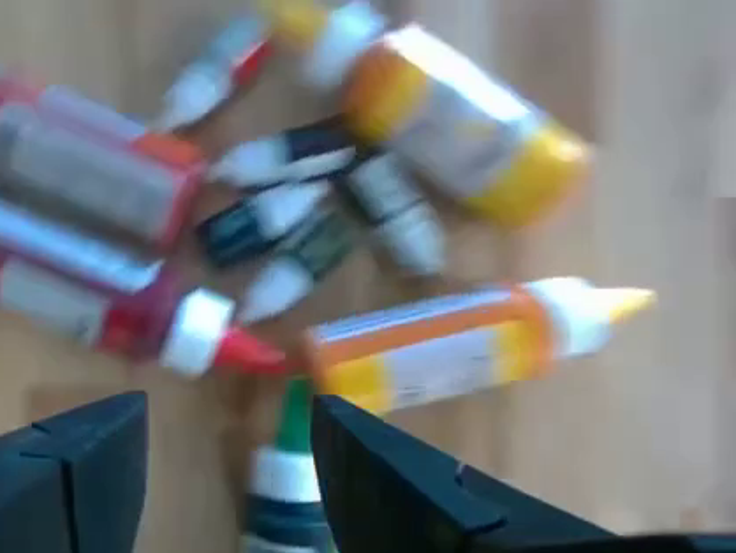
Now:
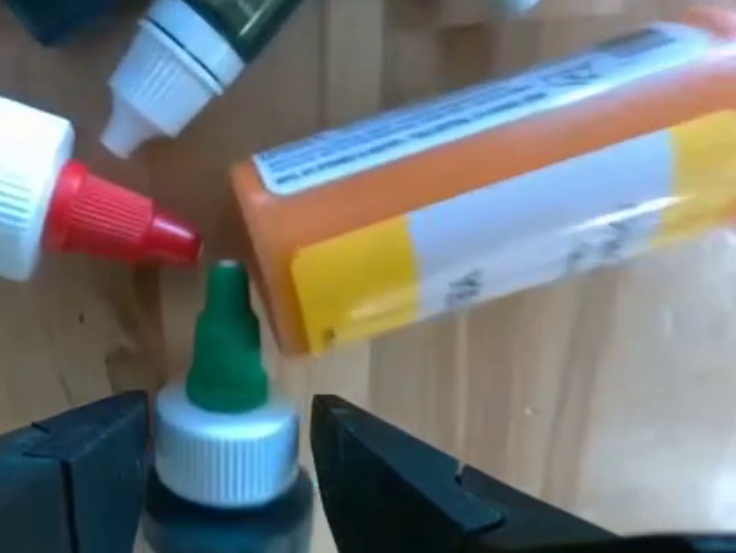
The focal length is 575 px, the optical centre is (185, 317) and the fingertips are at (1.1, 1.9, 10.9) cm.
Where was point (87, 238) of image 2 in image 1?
[234, 359]
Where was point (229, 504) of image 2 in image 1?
[294, 500]
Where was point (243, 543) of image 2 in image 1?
[303, 525]
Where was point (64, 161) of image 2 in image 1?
[231, 322]
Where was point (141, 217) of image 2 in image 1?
[257, 350]
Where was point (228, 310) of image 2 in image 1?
[296, 399]
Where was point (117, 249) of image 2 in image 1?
[245, 366]
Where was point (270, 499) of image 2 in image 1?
[314, 498]
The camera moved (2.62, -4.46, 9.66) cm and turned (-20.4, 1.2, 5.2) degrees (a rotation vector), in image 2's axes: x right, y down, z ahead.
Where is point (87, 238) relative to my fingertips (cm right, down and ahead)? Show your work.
Same point in image 1: (234, 359)
Lens distortion: small
Without the rotation = (234, 359) rotated by (20.4, -1.2, -5.2) degrees = (218, 146)
Disparity in x = 218 − 87 = 131 px
Pixels from centre = 218 − 185 = 33 px
Depth = (focal length × move right − pixels from centre × move ahead) / disparity = (575 × 2.62 − 33 × 9.66) / 131 = (1506.5 − 318.78) / 131 = 1187.72 / 131 = 9.1 cm
Right of the camera = (x − centre x) × depth / focal length = (87 − 185) × 9.1 / 575 = -1.6 cm
Down from the camera = (y − centre y) × depth / focal length = (238 − 317) × 9.1 / 575 = -1.3 cm
Offset = (right, down, depth) − fingertips = (-1.6, -1.3, 9.1) − (1.1, 1.9, 10.9) = (-2.7, -3.2, -1.8) cm
Between the fingers? no
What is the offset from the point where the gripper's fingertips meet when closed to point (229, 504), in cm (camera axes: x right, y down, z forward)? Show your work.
Same point in image 1: (294, 500)
Lens distortion: small
Without the rotation = (294, 500) rotated by (20.4, -1.2, -5.2) degrees = (283, 280)
Disparity in y = 280 − 504 = -224 px
Pixels from centre = 280 − 317 = -37 px
Depth = (focal length × move down − pixels from centre × move ahead) / disparity = (575 × (-4.46) − (-37) × 9.66) / (-224) = (-2564.5 − (-357.42)) / (-224) = -2207.08 / (-224) = 9.9 cm
Right of the camera = (x − centre x) × depth / focal length = (229 − 185) × 9.9 / 575 = 0.8 cm
Down from the camera = (y − centre y) × depth / focal length = (504 − 317) × 9.9 / 575 = 3.2 cm
Offset = (right, down, depth) − fingertips = (0.8, 3.2, 9.9) − (1.1, 1.9, 10.9) = (-0.3, 1.3, -1.0) cm
Between the fingers? yes
